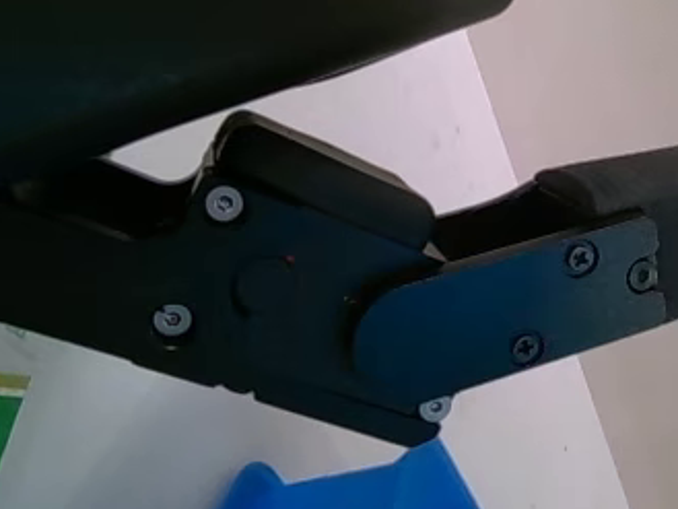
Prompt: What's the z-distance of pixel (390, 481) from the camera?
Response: roughly 0.233m

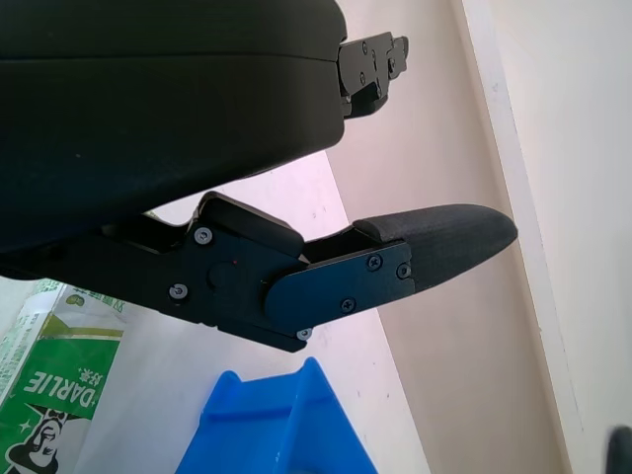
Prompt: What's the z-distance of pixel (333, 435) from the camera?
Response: roughly 0.258m

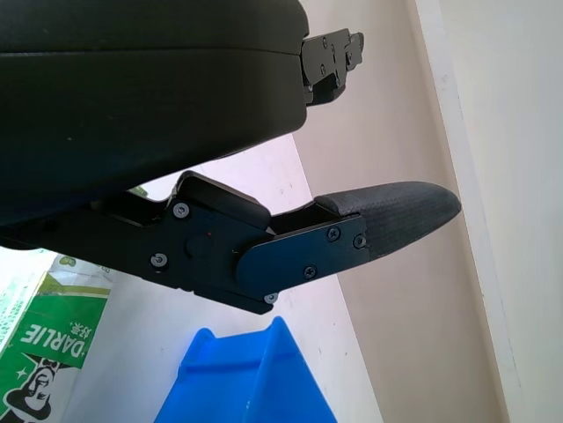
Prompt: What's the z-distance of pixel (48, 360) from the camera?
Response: roughly 0.129m

